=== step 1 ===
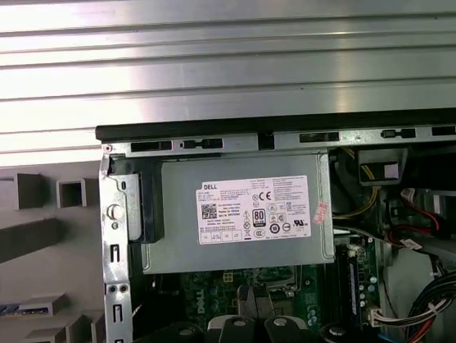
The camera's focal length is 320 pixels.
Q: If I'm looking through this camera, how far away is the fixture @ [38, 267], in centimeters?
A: 37.4
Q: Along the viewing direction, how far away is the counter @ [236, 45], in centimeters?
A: 39.1
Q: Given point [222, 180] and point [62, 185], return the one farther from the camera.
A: point [62, 185]
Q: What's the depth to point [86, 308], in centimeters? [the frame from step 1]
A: 37.2
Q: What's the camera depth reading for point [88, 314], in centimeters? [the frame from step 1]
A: 36.9
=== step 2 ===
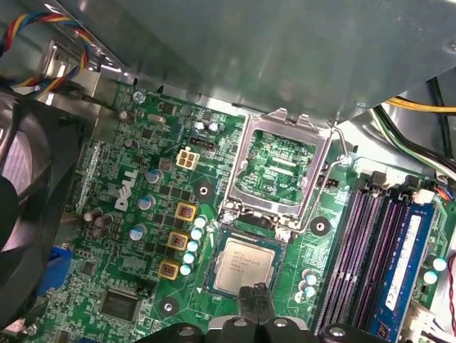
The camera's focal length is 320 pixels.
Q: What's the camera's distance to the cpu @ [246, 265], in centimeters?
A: 19.4
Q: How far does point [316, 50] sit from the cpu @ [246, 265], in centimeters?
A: 13.5
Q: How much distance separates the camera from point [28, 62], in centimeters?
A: 15.4
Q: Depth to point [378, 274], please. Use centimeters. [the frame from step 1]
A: 36.8
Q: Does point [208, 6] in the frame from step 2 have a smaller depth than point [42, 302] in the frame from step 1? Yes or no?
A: yes
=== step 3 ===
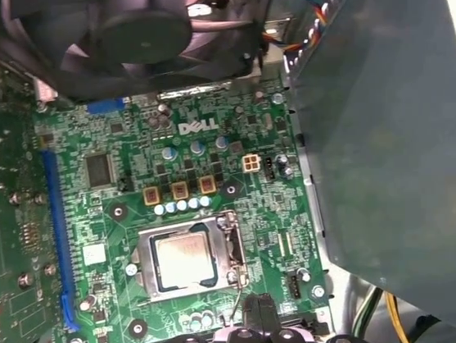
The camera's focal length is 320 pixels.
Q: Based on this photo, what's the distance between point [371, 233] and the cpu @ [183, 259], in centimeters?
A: 11.3
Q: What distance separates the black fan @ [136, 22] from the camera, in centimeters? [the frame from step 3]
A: 11.2
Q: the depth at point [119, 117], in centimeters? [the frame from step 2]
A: 19.5
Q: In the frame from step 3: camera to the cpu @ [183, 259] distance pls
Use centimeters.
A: 20.6
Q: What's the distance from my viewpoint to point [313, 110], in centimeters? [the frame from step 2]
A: 16.6
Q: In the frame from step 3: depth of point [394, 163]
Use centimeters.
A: 12.3
